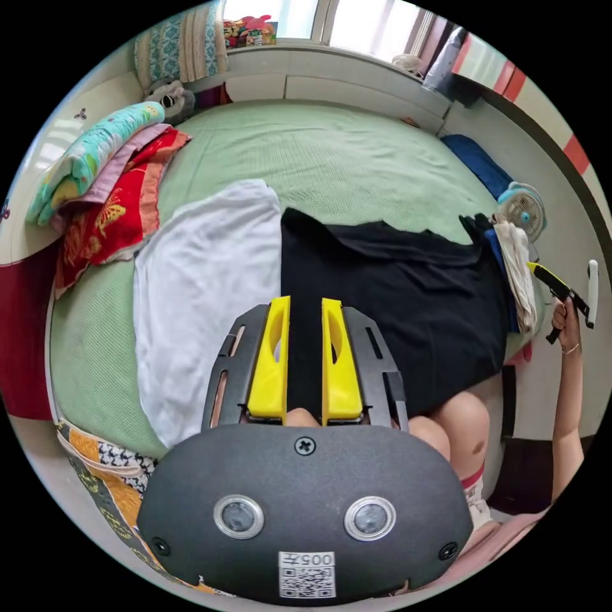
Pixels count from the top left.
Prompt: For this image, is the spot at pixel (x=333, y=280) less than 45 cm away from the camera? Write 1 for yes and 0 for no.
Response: 1

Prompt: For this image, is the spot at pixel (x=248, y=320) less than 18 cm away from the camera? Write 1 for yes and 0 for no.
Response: 1

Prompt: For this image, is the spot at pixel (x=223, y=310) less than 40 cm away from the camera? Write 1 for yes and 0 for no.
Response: 1

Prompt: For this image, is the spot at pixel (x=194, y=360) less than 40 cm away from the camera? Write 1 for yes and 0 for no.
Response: 1

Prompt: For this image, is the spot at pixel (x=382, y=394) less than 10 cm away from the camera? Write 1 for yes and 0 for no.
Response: 1

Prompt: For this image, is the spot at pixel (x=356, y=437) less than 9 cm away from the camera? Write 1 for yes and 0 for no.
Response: 1

